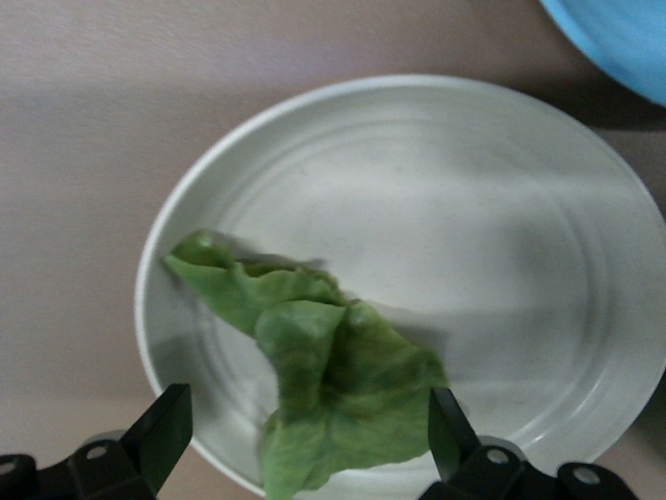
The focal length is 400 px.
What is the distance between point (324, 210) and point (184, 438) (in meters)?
0.098

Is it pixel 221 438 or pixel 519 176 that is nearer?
pixel 519 176

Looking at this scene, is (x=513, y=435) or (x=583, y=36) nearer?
(x=583, y=36)

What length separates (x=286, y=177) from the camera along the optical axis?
0.485 ft

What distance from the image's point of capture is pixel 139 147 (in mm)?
152

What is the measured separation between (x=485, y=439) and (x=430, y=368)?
0.046 metres

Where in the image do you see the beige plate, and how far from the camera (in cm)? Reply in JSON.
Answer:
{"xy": [468, 230], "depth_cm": 15.4}

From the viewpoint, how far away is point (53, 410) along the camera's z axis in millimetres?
210

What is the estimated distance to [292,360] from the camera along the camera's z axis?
0.156 meters

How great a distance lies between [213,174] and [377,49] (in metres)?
0.068

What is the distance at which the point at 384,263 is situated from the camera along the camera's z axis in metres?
0.161

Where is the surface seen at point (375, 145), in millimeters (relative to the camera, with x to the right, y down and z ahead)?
(14, -38, 141)

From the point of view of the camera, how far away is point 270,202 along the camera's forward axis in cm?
15.2

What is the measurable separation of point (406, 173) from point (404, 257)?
0.034 metres

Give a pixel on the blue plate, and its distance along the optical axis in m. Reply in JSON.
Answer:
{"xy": [624, 36], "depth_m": 0.114}

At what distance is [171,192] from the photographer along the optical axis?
0.520 ft

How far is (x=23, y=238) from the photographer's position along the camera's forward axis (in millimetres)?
170

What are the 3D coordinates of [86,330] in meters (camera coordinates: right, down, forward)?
(-0.117, 0.036, 0.188)

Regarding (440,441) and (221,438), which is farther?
(221,438)

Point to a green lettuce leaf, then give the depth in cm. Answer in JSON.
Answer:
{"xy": [324, 375], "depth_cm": 16.4}
